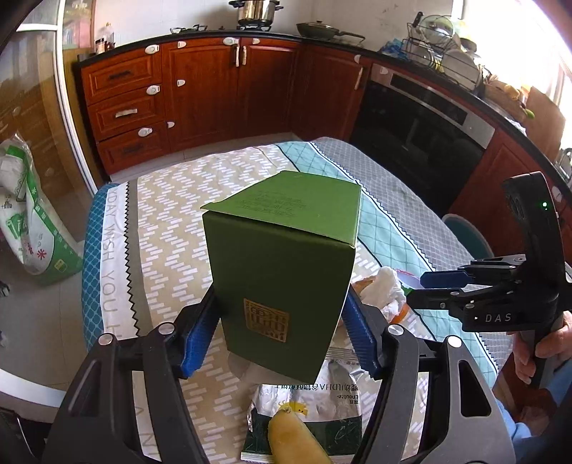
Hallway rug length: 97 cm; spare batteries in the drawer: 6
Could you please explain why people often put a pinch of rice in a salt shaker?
The rice absorbs moisture and helps keep the salt from clumping.
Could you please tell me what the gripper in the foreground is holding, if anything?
It is holding a dark green box between its two fingers.
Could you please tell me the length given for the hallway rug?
The hallway rug is given as 97 cm long.
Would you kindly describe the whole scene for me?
This is a kitchen with reddish-brown wooden cabinets and a dark countertop running around the back. In front is a table with a patterned covering and several items on it, seen past a gripper at the bottom of the view. At the right edge, a person's hand is holding another black device.
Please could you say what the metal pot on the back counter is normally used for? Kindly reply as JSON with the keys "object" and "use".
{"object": "metal pot", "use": "cooking food"}
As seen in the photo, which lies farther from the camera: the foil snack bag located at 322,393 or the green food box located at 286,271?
I'd go with the foil snack bag.
